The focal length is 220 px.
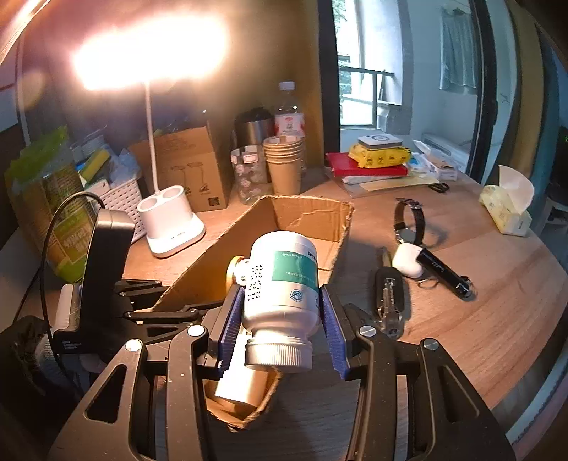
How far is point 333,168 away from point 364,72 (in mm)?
2013

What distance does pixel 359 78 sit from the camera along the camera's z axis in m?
1.854

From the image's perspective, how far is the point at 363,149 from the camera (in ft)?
1.401

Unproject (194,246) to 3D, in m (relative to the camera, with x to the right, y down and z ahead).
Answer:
(-0.140, 0.025, 0.337)

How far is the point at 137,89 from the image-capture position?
33.2cm

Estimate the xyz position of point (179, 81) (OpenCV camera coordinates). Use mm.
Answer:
(-207, -308, 335)

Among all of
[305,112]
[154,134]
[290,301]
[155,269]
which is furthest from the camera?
[305,112]

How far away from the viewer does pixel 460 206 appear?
347mm

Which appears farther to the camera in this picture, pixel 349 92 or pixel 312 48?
pixel 349 92

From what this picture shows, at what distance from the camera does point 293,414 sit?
0.142m

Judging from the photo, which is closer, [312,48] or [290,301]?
[290,301]

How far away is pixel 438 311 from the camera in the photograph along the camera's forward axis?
19.7 cm

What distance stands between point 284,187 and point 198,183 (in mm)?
165

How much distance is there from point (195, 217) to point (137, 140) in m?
0.186

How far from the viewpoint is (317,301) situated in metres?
0.106

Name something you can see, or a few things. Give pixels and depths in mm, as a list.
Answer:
- white pill bottle [284, 284]: 102 mm
- watch [408, 220]: 336 mm
- box [312, 220]: 302 mm

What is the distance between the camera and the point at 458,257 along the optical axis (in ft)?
0.822

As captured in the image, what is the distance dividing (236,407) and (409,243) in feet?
0.984
